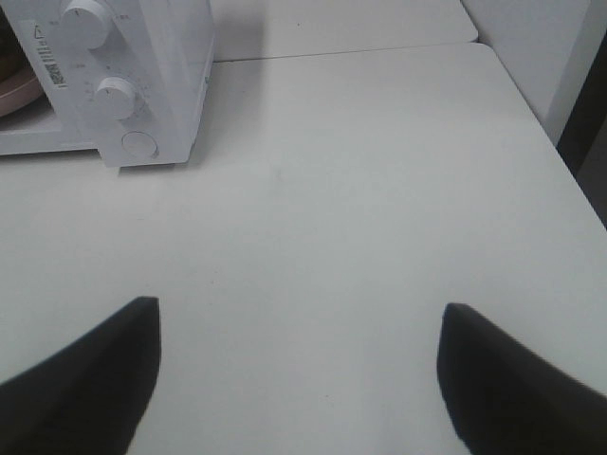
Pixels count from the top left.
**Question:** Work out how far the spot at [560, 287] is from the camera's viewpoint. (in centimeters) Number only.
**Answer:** 38.5

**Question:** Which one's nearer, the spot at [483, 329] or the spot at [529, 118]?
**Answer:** spot at [483, 329]

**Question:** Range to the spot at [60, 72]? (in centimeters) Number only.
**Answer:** 43.9

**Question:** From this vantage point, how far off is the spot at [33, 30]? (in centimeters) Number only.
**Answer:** 40.6

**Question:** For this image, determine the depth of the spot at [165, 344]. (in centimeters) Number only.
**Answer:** 38.4

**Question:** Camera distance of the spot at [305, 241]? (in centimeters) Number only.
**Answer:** 44.0

